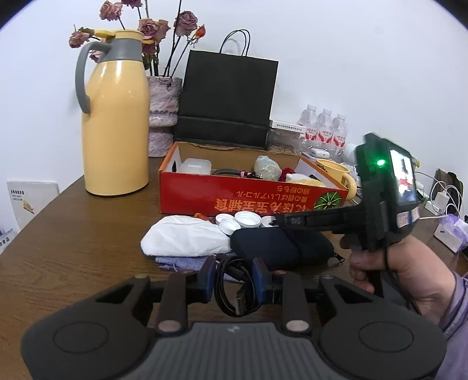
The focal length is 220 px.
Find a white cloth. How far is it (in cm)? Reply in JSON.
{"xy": [177, 235], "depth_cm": 25.5}
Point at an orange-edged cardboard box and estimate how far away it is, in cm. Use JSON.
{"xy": [186, 194], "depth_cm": 31.8}
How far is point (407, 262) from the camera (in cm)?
14.8
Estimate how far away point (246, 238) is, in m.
0.260
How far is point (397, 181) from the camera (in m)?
0.135
